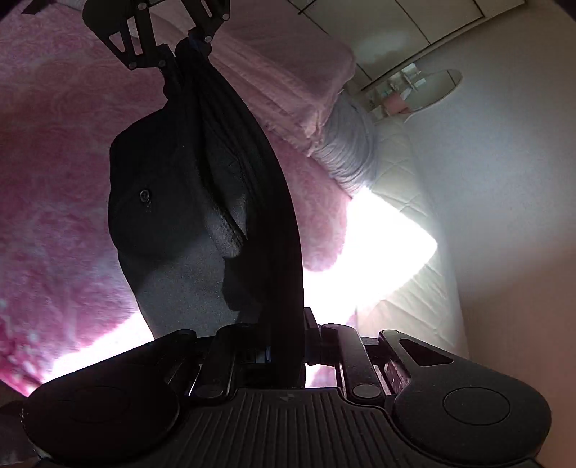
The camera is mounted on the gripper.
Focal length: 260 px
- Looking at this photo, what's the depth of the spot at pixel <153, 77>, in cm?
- 54.9 cm
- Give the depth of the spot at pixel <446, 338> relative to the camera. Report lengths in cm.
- 60.6 cm
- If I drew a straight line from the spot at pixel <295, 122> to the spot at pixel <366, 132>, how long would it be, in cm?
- 44.5 cm
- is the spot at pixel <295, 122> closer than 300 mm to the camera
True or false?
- False
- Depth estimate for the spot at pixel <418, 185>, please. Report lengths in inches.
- 36.8 in
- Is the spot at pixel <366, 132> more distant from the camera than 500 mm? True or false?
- True
